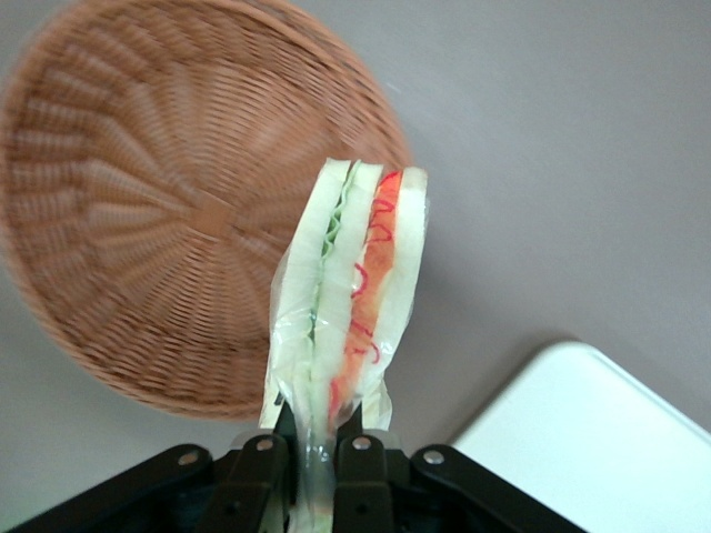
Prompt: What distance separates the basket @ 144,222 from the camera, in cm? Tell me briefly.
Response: The z-distance from the camera to the basket @ 144,222 is 33.0 cm.

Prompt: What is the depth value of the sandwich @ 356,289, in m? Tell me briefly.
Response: The camera sees the sandwich @ 356,289 at a depth of 0.156 m.

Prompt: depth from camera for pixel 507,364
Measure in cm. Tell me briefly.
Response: In this image, the depth of pixel 507,364 is roughly 34.7 cm.

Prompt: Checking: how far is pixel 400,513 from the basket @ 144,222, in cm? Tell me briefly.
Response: The distance from pixel 400,513 to the basket @ 144,222 is 30.0 cm.

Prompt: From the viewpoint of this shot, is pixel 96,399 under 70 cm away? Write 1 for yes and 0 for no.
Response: 1

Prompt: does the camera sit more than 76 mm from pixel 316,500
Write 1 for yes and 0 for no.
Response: 1

